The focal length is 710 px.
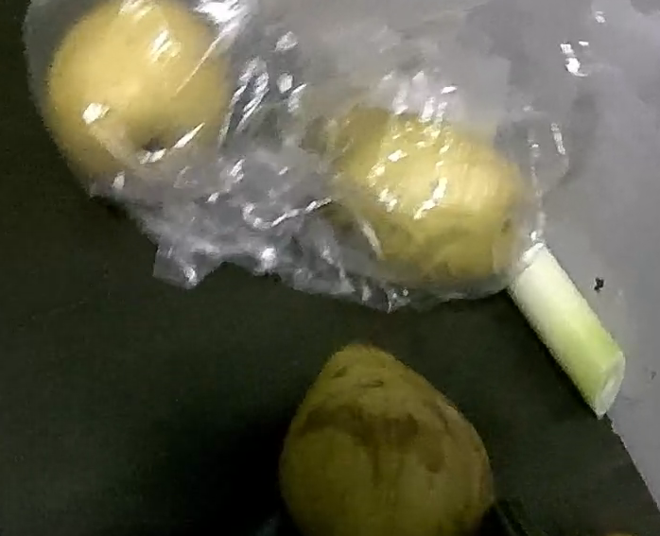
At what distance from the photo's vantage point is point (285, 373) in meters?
0.205

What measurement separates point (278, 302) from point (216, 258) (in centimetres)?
2.4

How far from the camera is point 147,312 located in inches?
7.95

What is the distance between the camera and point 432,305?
232mm

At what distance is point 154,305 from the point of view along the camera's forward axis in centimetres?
20.4

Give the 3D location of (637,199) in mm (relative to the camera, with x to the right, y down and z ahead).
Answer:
(98, -24, 209)

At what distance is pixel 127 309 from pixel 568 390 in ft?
0.496

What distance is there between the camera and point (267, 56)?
180 millimetres

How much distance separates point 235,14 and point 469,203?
0.085 meters

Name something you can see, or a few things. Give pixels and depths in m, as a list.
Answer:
- yellow-green fruit [383,489]: 0.137 m
- plastic bag [307,73]: 0.184 m

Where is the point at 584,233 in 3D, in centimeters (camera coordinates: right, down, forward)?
(8.8, -1.3, 23.1)

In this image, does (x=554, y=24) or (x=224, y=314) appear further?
(x=224, y=314)

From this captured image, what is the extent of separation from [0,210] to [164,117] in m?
0.064

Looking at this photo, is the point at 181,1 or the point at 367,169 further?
the point at 367,169

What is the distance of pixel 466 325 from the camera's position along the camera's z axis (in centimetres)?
23.6

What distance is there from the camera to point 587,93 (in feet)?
0.704

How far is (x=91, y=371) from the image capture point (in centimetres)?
18.6

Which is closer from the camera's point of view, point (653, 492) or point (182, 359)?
point (182, 359)
